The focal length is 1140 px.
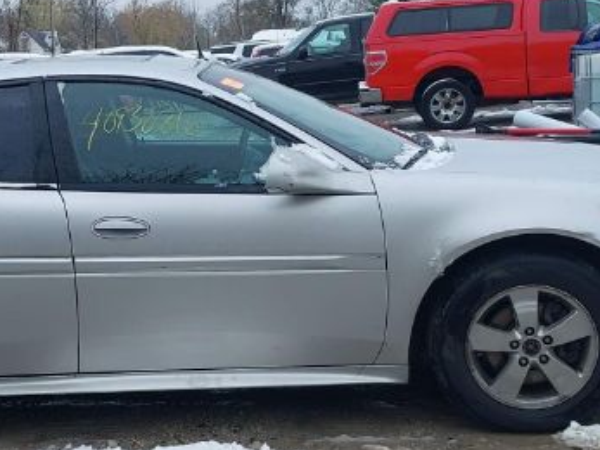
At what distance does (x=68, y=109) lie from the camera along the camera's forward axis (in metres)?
4.44

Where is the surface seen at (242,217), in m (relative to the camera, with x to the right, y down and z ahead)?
(-0.21, -0.03, 4.25)

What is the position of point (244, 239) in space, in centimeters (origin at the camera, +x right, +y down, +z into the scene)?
(-21, 5, 423)

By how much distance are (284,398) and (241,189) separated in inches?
42.2

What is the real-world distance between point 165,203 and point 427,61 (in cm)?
1227

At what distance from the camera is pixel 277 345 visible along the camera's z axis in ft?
14.2

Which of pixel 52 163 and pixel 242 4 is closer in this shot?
pixel 52 163

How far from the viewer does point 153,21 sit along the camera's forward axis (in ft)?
241

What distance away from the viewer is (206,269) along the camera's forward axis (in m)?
4.22

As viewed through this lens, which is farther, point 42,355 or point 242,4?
point 242,4

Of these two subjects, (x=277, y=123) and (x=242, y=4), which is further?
(x=242, y=4)

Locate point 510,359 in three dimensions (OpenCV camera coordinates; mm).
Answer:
(780, 501, 4375)

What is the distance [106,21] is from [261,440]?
60.1m

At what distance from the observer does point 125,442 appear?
4422 millimetres

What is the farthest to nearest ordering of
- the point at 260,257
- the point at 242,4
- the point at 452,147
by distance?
the point at 242,4, the point at 452,147, the point at 260,257

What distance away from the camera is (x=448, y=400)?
14.7ft

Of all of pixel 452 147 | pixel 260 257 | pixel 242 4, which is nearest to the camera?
pixel 260 257

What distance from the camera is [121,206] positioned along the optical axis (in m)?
4.24

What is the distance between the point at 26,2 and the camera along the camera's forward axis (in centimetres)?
5583

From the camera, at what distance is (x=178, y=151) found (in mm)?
4403

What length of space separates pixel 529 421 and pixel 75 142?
2026 millimetres

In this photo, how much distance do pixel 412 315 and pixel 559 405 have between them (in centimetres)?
64

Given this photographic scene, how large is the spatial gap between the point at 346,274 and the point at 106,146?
3.45 feet
